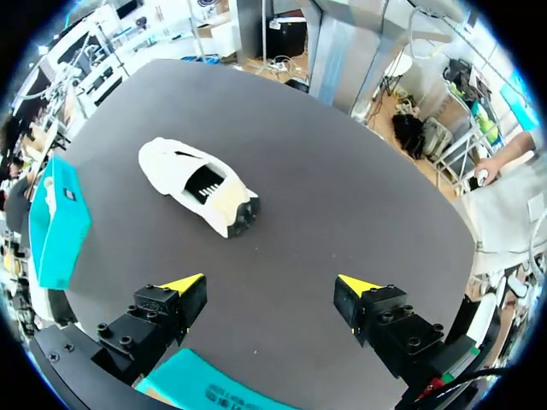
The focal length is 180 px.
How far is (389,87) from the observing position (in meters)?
1.443

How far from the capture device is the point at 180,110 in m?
0.403

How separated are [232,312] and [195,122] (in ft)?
1.410

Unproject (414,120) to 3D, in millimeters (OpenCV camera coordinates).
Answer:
(1384, -870, 1186)

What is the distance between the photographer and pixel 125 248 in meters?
0.297

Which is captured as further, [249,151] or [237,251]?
[249,151]

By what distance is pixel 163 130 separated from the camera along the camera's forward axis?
0.384 metres

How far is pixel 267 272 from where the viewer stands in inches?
11.54

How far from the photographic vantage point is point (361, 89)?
0.573m

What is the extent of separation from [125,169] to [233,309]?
433 mm

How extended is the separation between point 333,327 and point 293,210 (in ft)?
0.761

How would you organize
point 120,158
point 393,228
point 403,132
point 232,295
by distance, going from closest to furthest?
1. point 232,295
2. point 393,228
3. point 120,158
4. point 403,132

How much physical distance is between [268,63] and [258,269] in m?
2.214

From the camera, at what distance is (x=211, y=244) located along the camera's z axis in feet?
1.003

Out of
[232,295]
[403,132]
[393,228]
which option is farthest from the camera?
[403,132]

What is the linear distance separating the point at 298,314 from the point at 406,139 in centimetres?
180.2

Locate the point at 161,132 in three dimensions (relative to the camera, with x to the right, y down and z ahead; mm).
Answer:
(-292, -202, 382)

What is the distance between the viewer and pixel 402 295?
0.062 metres

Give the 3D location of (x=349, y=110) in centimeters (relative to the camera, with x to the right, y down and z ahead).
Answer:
(37.2, -47.0, 71.0)

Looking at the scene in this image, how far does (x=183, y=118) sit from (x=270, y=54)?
190.2 cm

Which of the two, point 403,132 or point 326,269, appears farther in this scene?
point 403,132

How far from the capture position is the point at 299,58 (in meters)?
1.653

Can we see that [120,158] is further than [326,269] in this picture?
Yes
